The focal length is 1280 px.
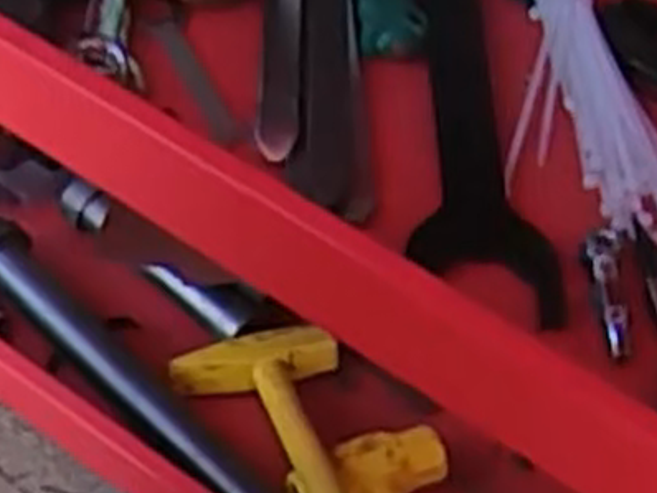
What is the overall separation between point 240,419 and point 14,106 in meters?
0.32

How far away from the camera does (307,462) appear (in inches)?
31.30

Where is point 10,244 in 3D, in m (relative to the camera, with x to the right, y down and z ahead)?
(-0.215, -0.001, 0.873)

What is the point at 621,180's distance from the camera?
23.51 inches

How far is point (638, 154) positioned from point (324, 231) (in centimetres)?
19.6

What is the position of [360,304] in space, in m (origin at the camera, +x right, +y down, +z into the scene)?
(0.013, 0.023, 0.507)

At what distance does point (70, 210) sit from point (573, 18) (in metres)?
0.39

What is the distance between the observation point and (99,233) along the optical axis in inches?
35.49

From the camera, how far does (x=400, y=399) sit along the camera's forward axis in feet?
2.79

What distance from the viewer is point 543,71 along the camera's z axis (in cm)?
64.6

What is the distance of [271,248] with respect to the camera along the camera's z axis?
0.52 metres

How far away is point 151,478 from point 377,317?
0.31 metres

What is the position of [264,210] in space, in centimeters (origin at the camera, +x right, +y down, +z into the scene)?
(-2.5, -1.4, 50.6)

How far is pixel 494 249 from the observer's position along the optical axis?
56.4 centimetres

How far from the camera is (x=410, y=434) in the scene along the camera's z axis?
799 millimetres

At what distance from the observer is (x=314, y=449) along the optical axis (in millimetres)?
804
